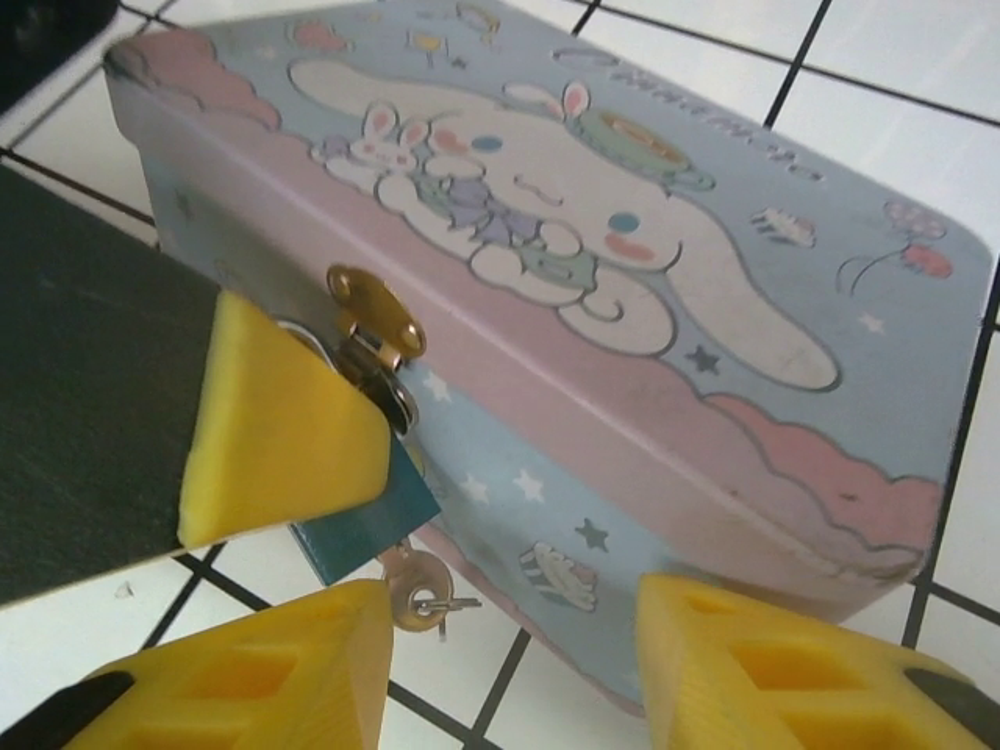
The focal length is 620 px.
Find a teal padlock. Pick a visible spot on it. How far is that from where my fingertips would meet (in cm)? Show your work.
Where the fingertips would meet: pixel (513, 609), depth ≈ 9.3 cm
Teal padlock: pixel (363, 522), depth ≈ 10.5 cm
Forward = object depth - fingertip depth = 10.5 - 9.3 = 1.2 cm
Right of the fingertips ≈ -2.5 cm
Down from the fingertips ≈ -1.0 cm
Distance = √(forward² + right² + down²) = √(1.2² + (-2.5)² + (-1.0)²) = 2.9 cm
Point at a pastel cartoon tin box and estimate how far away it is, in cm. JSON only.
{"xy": [657, 250], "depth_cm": 12.2}
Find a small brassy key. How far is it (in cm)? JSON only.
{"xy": [414, 597], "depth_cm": 11.0}
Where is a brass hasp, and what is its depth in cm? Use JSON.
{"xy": [375, 321], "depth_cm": 10.6}
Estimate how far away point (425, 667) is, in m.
0.18
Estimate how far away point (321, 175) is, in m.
0.11
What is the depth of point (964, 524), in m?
0.19
